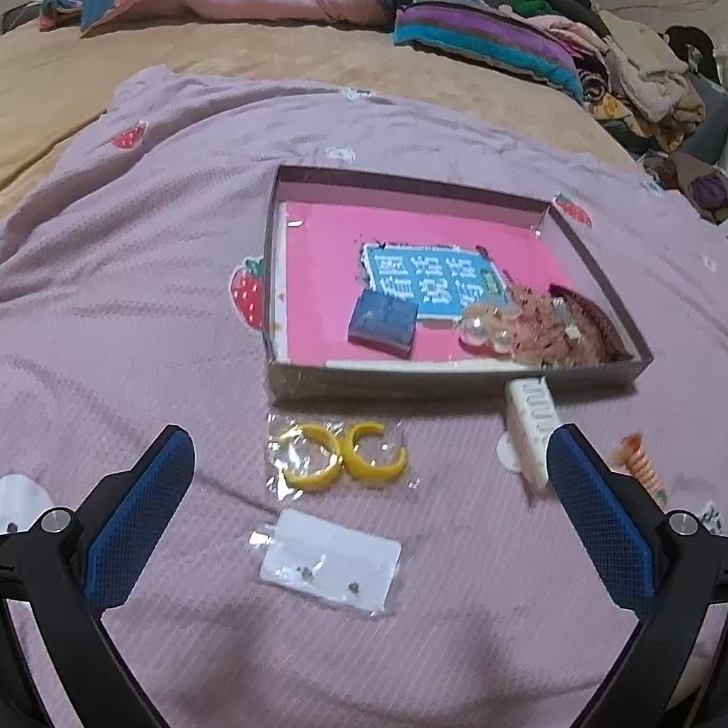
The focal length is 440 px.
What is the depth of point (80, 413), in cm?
21.3
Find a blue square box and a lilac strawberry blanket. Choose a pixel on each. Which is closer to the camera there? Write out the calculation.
Blue square box: at (382, 322), depth ≈ 28.9 cm
Lilac strawberry blanket: at (87, 322), depth ≈ 26.1 cm
Compare the depths: 26.1 < 28.9
Answer: lilac strawberry blanket
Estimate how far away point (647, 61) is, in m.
1.325
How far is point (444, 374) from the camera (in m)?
0.254
